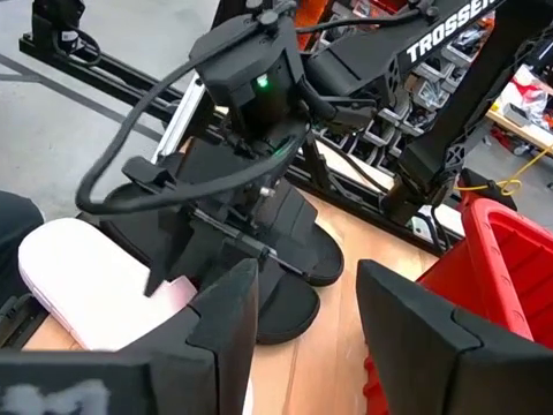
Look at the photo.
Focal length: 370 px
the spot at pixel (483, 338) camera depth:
6 cm.
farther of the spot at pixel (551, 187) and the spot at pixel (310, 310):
The spot at pixel (551, 187).
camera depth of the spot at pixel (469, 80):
47 cm.
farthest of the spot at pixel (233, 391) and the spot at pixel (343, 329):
The spot at pixel (343, 329).
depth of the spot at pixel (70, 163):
143 cm.
